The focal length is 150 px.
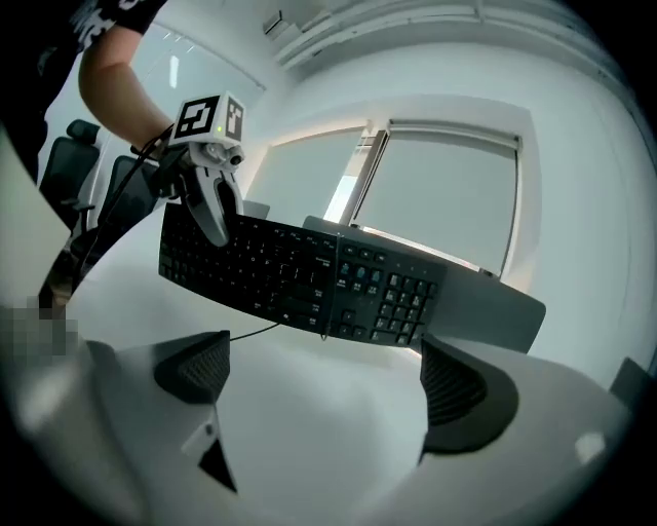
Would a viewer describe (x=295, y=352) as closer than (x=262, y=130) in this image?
Yes

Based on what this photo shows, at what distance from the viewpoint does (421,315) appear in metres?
0.20

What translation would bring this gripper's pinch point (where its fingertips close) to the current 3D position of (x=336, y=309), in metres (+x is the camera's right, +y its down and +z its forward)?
(0.017, 0.012, 0.092)

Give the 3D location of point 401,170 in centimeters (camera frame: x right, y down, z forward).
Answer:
(36.0, -44.1, 65.5)

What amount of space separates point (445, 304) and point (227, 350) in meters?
0.39

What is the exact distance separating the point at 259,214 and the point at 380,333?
90.3 cm

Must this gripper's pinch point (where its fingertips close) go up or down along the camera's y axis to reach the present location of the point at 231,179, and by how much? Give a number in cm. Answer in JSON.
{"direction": "up", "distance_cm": 17.3}

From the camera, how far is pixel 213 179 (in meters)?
0.15

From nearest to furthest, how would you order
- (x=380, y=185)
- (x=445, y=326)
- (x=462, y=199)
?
(x=445, y=326)
(x=462, y=199)
(x=380, y=185)

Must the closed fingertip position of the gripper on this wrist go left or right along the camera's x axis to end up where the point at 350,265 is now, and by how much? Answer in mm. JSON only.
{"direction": "right", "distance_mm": 35}

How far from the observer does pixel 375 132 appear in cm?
80.7

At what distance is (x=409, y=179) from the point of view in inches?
24.87

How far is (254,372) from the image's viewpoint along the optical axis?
0.16m

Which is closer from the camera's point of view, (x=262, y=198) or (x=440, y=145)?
(x=440, y=145)

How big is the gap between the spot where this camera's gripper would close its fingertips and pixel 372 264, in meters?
0.12

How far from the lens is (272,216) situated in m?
1.08

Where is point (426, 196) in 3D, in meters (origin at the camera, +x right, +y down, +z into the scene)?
(0.424, -0.274, 0.578)

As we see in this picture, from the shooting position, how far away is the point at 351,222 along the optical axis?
79.4 cm

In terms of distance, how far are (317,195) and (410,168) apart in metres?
0.51

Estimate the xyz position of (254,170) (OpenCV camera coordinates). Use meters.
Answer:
(-0.802, -0.977, 1.451)

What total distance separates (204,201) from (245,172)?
1705mm

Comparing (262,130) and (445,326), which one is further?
(262,130)

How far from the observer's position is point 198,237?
7.06 inches

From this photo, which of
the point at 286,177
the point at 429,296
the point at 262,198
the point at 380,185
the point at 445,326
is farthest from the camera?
the point at 262,198

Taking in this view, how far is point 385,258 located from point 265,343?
219mm

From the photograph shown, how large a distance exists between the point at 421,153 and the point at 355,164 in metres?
0.39

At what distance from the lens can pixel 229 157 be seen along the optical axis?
16.6 centimetres
